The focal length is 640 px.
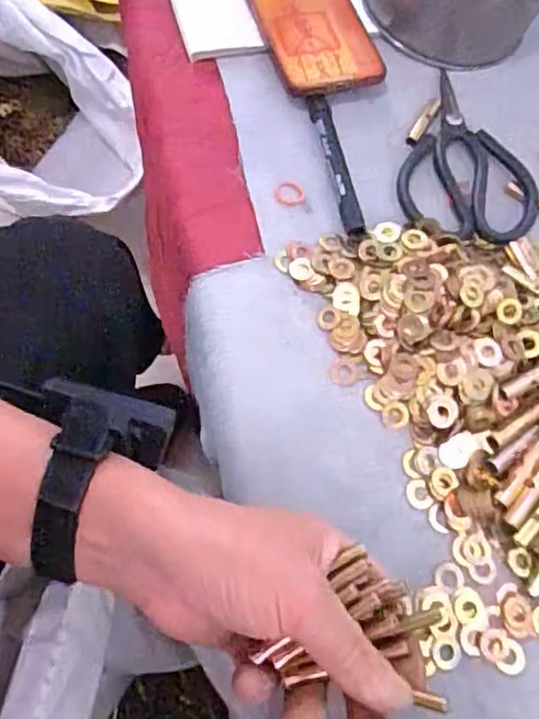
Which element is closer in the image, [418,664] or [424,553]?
[418,664]

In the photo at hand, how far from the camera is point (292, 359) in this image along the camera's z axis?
0.39 metres

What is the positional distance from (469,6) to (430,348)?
0.24 m

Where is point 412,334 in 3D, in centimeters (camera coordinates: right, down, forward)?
(8.5, -1.7, 39.0)

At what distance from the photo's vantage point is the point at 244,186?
425mm

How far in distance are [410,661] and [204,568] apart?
0.11 m

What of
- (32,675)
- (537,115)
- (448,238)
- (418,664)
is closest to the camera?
(418,664)

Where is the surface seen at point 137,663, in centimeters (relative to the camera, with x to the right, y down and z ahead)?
(-9.8, 22.2, 48.8)

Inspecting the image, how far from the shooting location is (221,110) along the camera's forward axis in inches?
17.08

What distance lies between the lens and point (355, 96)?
455 millimetres

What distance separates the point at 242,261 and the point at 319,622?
0.22m

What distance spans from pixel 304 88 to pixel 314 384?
0.21 meters

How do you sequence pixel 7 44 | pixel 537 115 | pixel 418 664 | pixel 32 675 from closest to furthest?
pixel 418 664 < pixel 32 675 < pixel 537 115 < pixel 7 44

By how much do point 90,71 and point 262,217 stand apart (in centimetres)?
36.7

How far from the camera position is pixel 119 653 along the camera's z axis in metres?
0.48

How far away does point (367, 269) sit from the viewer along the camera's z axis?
0.41 metres

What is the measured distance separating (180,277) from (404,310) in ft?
0.47

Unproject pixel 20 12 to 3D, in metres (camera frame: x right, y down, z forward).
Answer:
(-0.260, -0.363, 0.627)

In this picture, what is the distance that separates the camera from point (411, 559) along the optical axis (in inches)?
14.49

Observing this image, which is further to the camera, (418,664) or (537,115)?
(537,115)

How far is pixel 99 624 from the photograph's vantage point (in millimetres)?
391

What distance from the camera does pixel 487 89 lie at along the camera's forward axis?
1.537 feet
